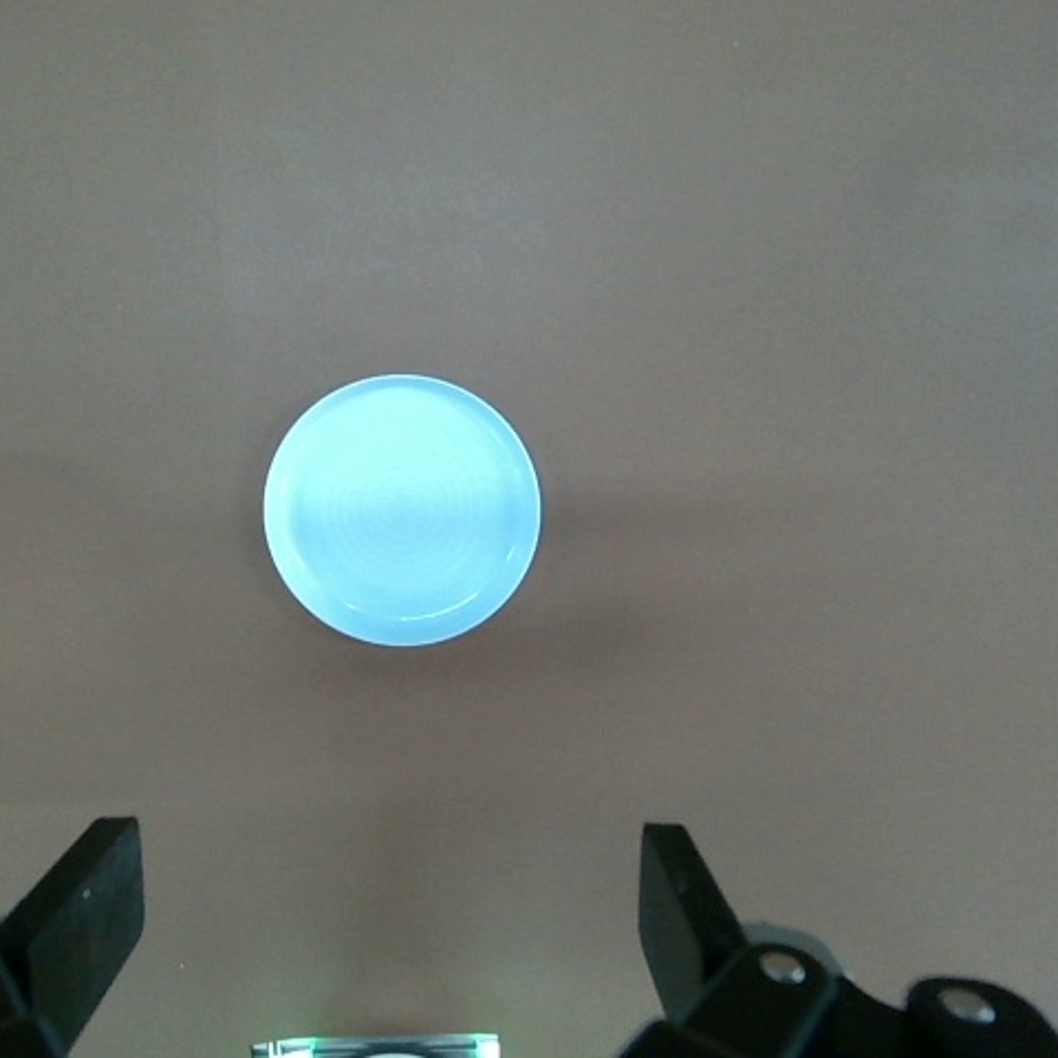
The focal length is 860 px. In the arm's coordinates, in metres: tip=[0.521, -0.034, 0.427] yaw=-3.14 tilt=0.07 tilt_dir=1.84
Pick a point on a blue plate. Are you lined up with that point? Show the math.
Blue plate: at (404, 514)
Going straight down, the gripper lands at: (420, 505)
Gap right in the image: about -0.012 m
Gap up in the image: about -0.006 m
Image right, in the arm's axes = (cos(yaw), sin(yaw)) = (cos(-3.14), sin(-3.14)) = (-1.000, -0.002)
Image up, in the arm's axes = (-sin(yaw), cos(yaw)) = (0.002, -1.000)
Move = gap right * image right + gap up * image up = -0.012 * (-1.000, -0.002) + (-0.006) * (0.002, -1.000) = (0.012, 0.006) m
Target = tip + move = (0.521, -0.034) + (0.012, 0.006) = (0.533, -0.028) m
Length of the move = sqrt(0.012^2 + 0.006^2) = 0.013 m
Lined up (within 0.02 m)? 0.013 < 0.02, so yes
